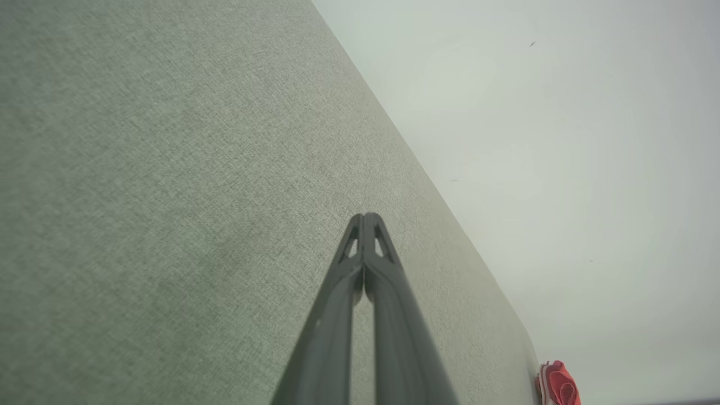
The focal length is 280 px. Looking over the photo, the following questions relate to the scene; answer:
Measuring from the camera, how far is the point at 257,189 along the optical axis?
0.190 metres

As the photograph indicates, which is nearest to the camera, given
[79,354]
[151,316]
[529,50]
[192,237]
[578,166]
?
[79,354]

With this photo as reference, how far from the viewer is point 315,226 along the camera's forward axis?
22.0 centimetres

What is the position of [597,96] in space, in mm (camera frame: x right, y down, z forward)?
(450, -222, 484)

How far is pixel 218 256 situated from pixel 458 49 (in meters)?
0.545

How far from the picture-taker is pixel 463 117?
21.91 inches

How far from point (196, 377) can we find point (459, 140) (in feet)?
1.947

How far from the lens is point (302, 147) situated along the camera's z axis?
0.249m

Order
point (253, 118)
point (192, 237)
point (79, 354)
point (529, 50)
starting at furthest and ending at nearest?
point (529, 50) → point (253, 118) → point (192, 237) → point (79, 354)

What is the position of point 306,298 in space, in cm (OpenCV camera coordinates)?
(-3.6, 5.8, 18.6)

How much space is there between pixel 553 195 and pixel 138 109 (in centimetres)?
72.9

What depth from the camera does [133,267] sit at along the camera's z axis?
122 millimetres

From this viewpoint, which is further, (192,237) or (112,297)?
(192,237)

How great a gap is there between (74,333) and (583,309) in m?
1.020

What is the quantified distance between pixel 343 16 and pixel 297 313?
0.542 meters

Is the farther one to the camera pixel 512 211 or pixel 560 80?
pixel 512 211

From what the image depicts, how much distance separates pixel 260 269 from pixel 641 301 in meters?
1.001

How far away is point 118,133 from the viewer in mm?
138

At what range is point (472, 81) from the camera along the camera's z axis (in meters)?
0.517

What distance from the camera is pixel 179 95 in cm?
17.3

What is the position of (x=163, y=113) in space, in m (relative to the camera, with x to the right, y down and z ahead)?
(-0.118, -0.061, 0.160)

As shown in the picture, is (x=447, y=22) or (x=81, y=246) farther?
(x=447, y=22)

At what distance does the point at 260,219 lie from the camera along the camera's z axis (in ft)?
0.599
